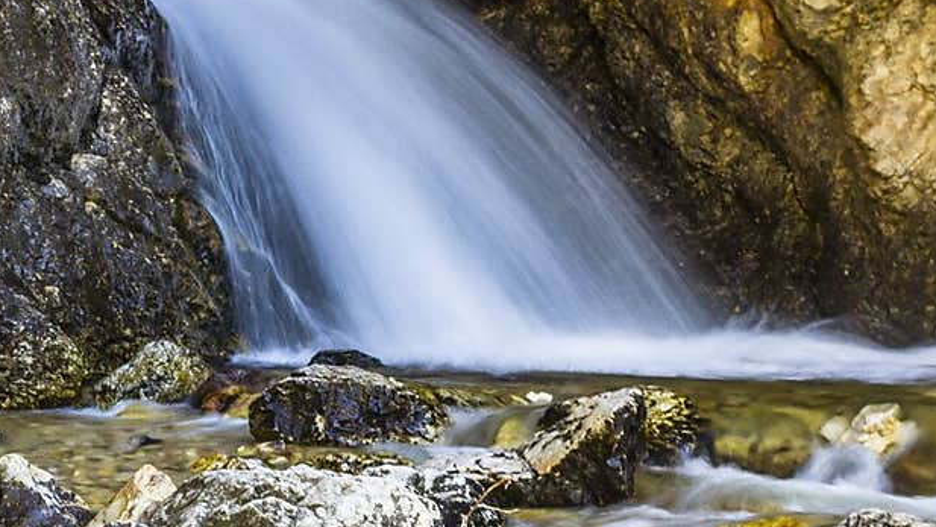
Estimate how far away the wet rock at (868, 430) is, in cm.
509.4
